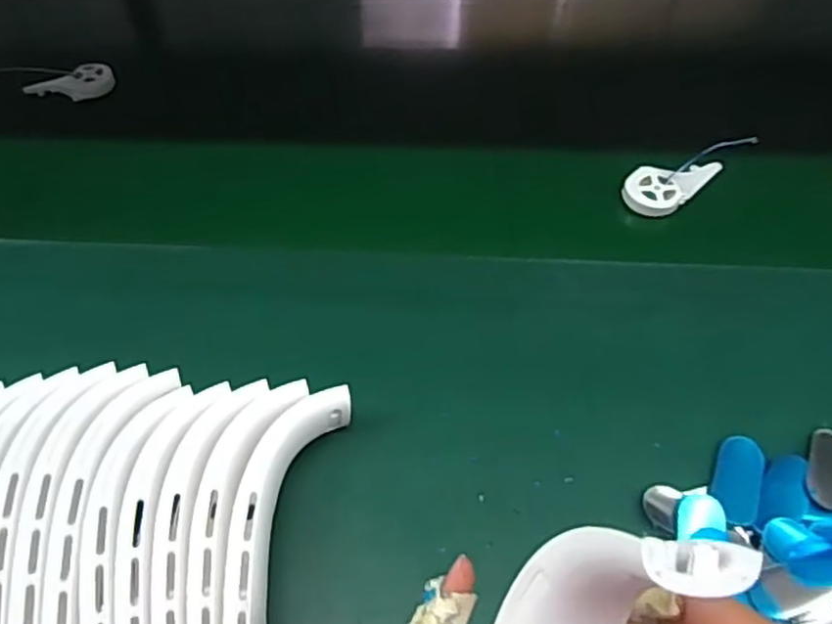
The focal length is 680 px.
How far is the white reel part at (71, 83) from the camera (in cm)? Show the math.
Edge pixels: (25, 94), (112, 69)
Real span ≈ 9.4 cm
Span in the image = √((112 - 25)² + (94 - 69)²) = 91 px
Depth = focal length × real span / span in the image = 680 × 9.4 / 91 = 70.2 cm
